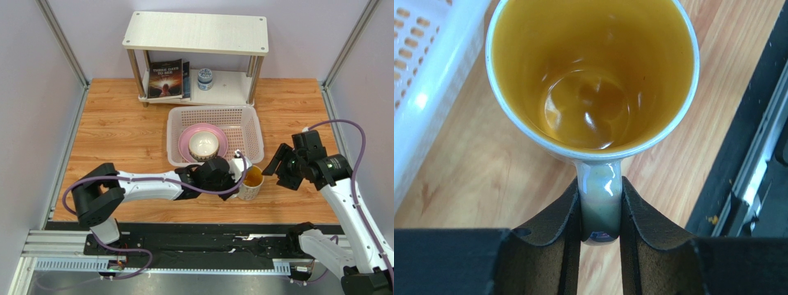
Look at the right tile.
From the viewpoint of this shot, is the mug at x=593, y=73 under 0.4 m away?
Yep
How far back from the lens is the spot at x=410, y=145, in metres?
About 0.113 m
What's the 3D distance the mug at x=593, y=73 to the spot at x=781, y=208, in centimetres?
About 21.5 cm
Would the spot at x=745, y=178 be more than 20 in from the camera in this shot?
Nope
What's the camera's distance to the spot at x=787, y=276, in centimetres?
About 2.9 cm
